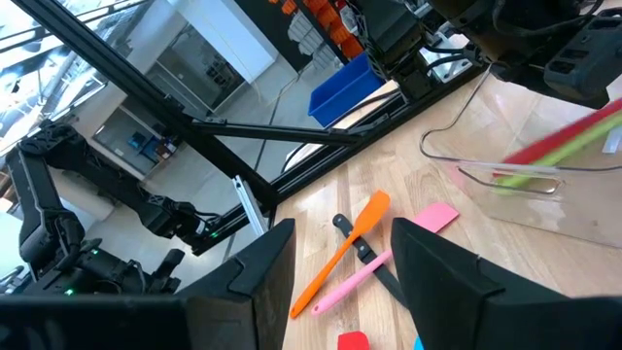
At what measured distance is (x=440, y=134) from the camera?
45.7 centimetres

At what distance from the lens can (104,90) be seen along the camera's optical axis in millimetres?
4845

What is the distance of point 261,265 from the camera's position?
69mm

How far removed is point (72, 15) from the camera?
0.47 m

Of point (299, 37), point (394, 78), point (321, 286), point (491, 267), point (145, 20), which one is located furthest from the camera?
point (145, 20)

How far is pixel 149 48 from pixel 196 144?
505.5 centimetres

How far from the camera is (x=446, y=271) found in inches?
2.73

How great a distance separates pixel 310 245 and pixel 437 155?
0.23 m

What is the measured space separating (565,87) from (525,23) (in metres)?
0.06

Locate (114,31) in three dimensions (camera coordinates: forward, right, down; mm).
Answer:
(4512, -2893, -2115)

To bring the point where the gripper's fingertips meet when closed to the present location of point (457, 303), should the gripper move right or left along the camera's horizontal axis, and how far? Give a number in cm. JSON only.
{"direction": "right", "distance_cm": 2.0}

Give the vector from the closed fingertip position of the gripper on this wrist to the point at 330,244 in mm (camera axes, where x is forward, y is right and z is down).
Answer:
(357, 17, 83)

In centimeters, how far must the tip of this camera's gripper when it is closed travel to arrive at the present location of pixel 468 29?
22.8

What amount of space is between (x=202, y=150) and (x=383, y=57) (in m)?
0.36

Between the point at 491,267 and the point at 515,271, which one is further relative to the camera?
the point at 515,271

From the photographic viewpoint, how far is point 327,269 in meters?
0.41

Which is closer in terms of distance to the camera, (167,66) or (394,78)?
(394,78)

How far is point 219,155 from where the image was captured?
59.5cm

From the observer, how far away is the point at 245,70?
4.95m

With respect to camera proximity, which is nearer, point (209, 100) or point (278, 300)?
point (278, 300)

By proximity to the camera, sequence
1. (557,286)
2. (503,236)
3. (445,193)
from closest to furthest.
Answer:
(557,286)
(503,236)
(445,193)

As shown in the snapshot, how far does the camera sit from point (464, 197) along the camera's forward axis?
0.36 meters

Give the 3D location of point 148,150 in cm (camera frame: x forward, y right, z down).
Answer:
(528.0, -278.7, -44.7)

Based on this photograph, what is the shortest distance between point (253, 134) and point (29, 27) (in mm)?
4088

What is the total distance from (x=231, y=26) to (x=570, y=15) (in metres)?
5.06

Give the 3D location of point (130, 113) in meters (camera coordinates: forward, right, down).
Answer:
(5.074, -2.970, -1.034)

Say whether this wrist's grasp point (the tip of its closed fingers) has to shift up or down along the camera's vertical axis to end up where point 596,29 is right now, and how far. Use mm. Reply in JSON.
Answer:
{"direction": "up", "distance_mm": 114}
